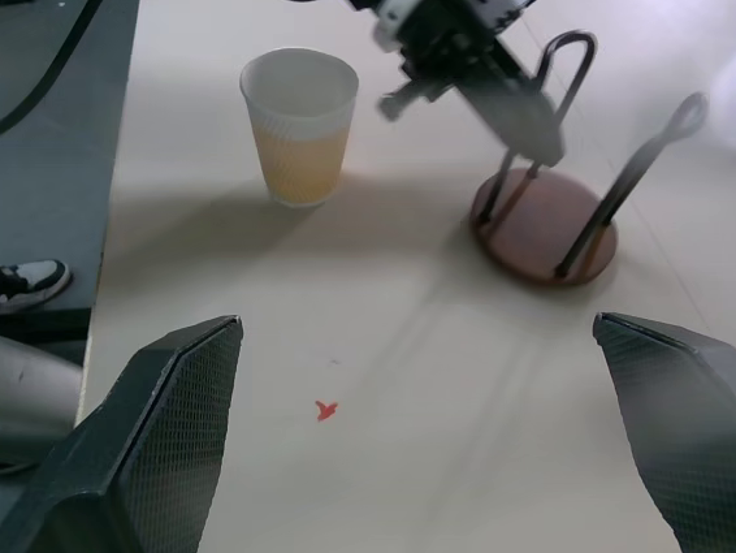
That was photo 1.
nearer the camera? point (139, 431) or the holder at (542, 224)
point (139, 431)
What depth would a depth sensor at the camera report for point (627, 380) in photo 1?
3.6 inches or so.
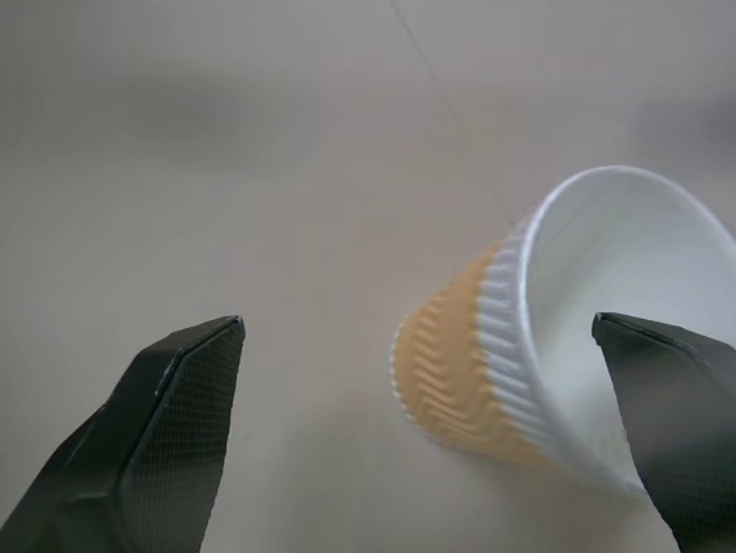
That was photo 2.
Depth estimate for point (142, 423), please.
It's about 2.4 inches away.
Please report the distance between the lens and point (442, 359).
Around 5.3 inches.
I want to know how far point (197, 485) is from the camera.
2.9 inches, roughly.
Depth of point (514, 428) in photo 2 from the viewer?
4.5 inches from the camera.
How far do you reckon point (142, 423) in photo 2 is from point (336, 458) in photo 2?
Estimated: 4.0 inches.
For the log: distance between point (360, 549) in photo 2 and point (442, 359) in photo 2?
Close to 2.5 inches.
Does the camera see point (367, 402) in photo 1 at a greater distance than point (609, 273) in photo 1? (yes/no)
No.
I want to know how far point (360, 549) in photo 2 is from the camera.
About 5.8 inches.
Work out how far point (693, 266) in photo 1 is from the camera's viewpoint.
Looks like 15.0 inches.
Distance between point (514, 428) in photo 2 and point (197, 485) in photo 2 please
The distance is about 2.7 inches.
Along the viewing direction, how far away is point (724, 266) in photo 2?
About 5.1 inches.
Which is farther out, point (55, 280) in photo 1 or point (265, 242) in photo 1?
point (55, 280) in photo 1
